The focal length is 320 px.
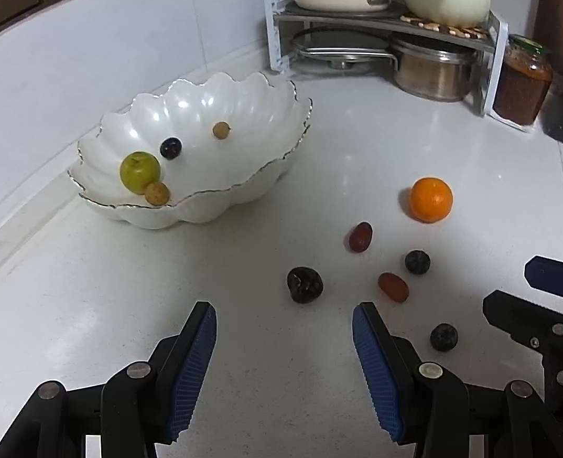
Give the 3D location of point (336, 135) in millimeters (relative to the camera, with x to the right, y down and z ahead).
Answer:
(74, -125, 416)

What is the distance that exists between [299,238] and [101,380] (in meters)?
0.22

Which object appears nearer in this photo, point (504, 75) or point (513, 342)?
point (513, 342)

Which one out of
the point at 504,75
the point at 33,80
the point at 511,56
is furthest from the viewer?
the point at 504,75

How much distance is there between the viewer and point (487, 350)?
20.5cm

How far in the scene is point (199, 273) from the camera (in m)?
0.28

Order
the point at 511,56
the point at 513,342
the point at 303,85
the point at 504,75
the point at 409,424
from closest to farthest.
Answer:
the point at 409,424, the point at 513,342, the point at 511,56, the point at 504,75, the point at 303,85

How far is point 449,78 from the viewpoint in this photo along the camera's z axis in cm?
44.1

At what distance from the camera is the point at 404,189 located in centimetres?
33.5

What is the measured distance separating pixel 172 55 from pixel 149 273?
1.161ft

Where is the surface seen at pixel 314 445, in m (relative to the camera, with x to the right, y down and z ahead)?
(0.022, 0.144, 0.179)

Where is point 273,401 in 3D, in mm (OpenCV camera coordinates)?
(-6, 120, 203)

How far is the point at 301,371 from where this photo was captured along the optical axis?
0.22m

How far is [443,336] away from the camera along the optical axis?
0.21m

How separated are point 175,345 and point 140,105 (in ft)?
1.39

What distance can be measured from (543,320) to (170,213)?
265 millimetres

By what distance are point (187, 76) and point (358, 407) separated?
522 millimetres

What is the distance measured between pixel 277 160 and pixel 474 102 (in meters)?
0.44

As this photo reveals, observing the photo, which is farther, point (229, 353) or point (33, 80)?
point (33, 80)

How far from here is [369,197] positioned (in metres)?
0.33

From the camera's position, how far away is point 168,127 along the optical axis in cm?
42.9

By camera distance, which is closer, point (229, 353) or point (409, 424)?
point (409, 424)

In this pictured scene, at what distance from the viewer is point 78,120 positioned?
35.8 centimetres
